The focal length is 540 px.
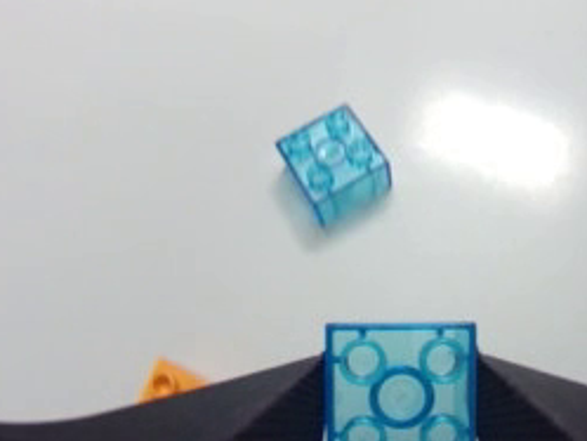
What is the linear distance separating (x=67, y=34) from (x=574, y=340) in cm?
29.8

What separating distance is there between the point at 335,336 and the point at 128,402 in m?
0.120

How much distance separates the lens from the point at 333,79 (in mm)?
226

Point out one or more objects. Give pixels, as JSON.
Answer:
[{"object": "clear blue brick", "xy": [401, 390]}]

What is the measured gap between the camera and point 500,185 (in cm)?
19.1

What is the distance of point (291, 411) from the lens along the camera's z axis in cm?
8.1

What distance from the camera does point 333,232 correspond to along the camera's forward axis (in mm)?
198

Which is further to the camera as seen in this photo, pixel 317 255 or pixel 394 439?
pixel 317 255

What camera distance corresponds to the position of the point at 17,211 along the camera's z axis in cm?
23.7

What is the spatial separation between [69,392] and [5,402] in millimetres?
38

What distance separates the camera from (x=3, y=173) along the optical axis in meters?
0.250

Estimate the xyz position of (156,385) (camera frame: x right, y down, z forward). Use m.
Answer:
(-0.047, 0.054, 0.169)

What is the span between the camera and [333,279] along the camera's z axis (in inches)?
7.54

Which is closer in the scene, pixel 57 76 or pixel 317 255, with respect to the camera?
pixel 317 255

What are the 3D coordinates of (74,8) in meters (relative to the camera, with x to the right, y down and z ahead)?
(-0.138, -0.126, 0.289)

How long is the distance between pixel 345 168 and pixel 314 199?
15mm

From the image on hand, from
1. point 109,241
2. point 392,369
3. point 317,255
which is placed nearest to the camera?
point 392,369

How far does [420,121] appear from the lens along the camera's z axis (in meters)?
0.209
